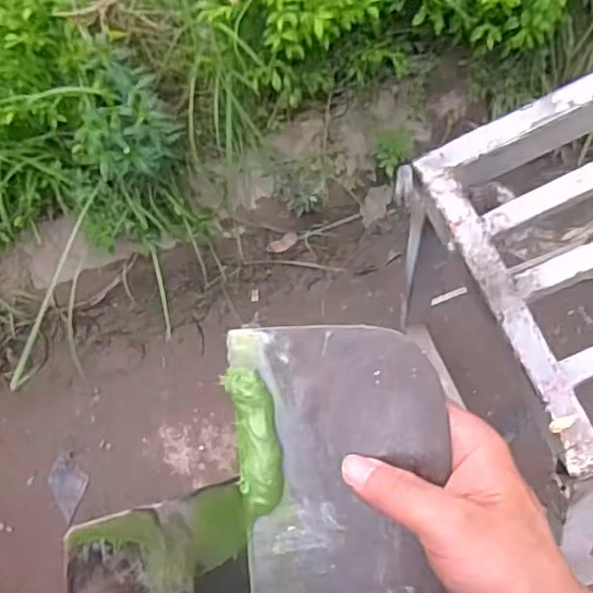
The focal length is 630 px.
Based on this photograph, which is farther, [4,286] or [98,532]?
[4,286]

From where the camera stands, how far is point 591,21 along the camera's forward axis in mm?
1494

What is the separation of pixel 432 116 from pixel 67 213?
3.080ft

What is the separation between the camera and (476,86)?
1.590 meters

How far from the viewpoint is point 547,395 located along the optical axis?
1.498 feet

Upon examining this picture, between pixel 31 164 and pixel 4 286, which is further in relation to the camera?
pixel 4 286

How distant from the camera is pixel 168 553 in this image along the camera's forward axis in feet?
0.816

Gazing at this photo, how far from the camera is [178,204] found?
61.46 inches

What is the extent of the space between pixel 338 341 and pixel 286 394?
3.7cm

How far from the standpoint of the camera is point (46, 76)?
1.391m

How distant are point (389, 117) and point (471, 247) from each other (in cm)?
121.0

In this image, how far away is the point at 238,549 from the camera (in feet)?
0.993

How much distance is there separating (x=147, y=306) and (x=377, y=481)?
1.458 metres

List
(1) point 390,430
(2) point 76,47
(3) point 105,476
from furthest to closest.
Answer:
(3) point 105,476, (2) point 76,47, (1) point 390,430

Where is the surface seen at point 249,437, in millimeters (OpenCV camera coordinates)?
(-23, 70, 299)

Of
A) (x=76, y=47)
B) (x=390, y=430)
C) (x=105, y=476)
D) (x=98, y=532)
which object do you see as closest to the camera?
(x=98, y=532)

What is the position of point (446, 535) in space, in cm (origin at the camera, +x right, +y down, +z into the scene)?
(6.4, 10.3, 25.2)

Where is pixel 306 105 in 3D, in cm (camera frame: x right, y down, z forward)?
(2.9, -45.0, 165.3)

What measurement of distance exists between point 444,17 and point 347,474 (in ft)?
4.290

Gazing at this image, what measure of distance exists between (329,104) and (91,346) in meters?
0.870

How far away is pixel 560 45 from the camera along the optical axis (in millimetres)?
1533

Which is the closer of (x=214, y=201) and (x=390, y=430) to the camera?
(x=390, y=430)

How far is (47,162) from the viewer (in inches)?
58.36
